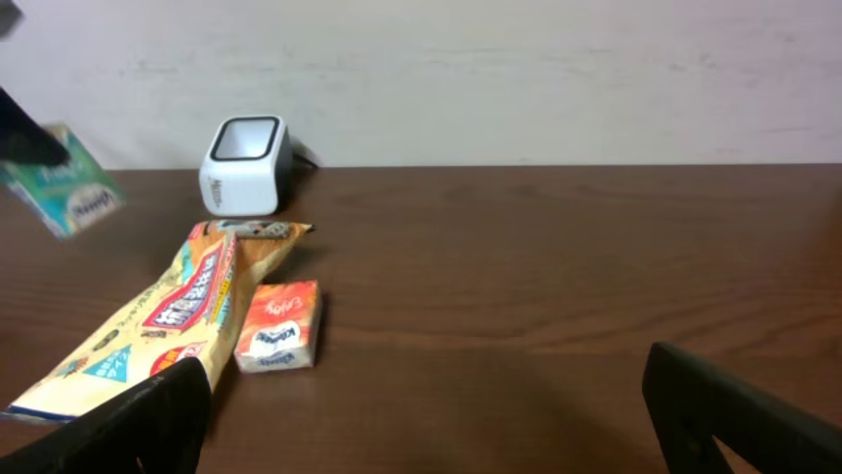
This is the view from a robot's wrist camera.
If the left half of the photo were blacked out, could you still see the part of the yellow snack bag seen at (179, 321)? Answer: No.
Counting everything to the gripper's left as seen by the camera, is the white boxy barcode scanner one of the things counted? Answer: Yes.
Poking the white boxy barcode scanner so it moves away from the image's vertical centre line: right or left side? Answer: Right.
